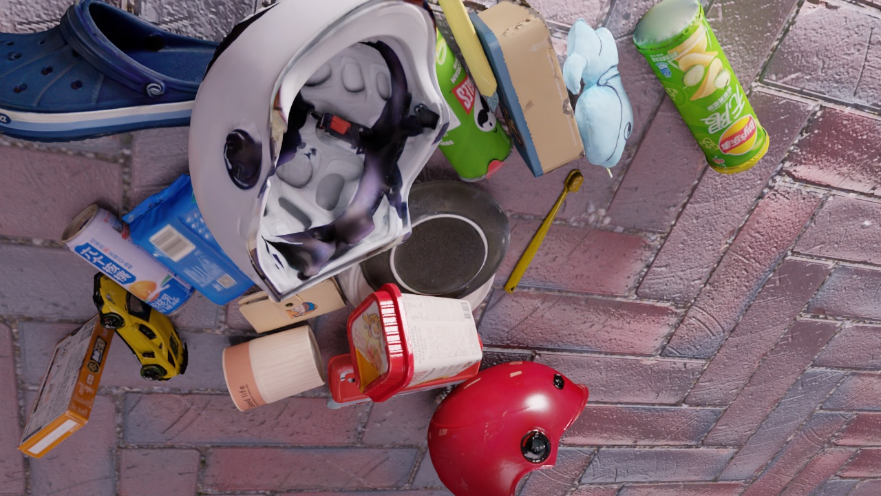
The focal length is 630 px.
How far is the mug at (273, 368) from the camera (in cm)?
80.3
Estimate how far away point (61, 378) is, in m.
0.671
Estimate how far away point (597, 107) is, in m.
0.644
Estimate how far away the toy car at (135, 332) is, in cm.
71.3
